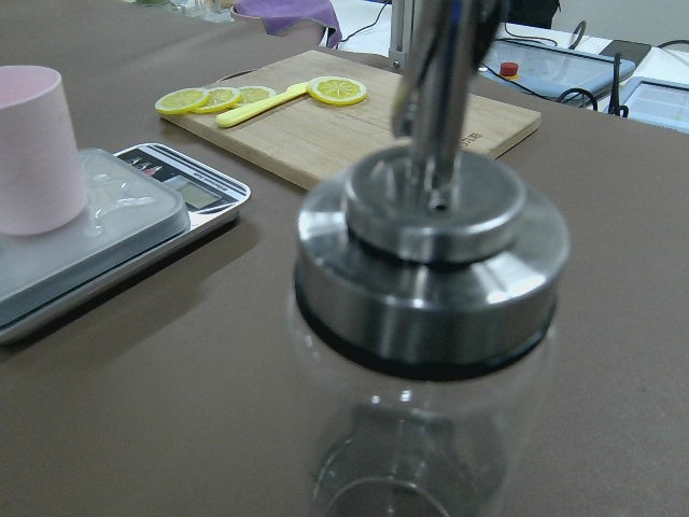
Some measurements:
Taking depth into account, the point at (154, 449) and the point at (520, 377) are 18.8 cm apart.
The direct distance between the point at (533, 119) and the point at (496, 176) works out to 42.4 cm.
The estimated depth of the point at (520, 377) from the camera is 26.5 cm.
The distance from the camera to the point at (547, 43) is 104.5 cm.
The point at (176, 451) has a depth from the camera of 23.5 cm.
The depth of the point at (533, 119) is 48.4 cm.
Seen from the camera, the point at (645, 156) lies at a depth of 45.5 cm.
